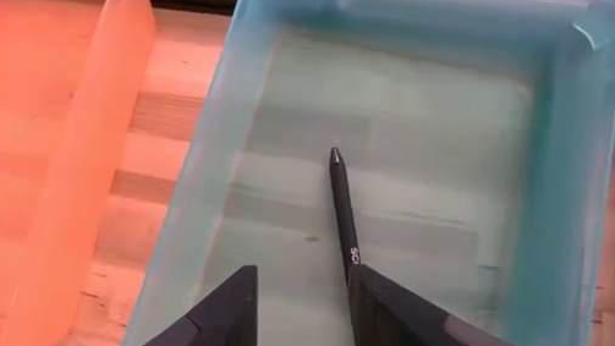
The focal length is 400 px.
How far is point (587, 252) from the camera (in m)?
0.186
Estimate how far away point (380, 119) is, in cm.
25.5
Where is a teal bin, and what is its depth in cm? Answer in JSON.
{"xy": [456, 84], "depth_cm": 25.6}
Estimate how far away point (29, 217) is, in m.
0.261
